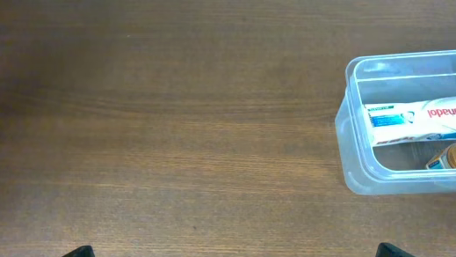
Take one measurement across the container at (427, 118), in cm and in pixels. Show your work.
Real size ≈ 15.5 cm
Edge pixels: (425, 53), (431, 192)
Size in the image = √((431 − 425)² + (192 − 53)²) = 139 px
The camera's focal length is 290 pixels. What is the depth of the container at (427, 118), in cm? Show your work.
Depth = focal length × real size ÷ size in the image = 290 × 15.5 ÷ 139 = 32.3 cm
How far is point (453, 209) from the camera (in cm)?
32.8
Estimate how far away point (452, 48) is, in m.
0.414
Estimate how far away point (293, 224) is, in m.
0.331
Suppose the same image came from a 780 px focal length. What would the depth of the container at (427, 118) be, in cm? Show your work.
Depth = focal length × real size ÷ size in the image = 780 × 15.5 ÷ 139 = 87.0 cm
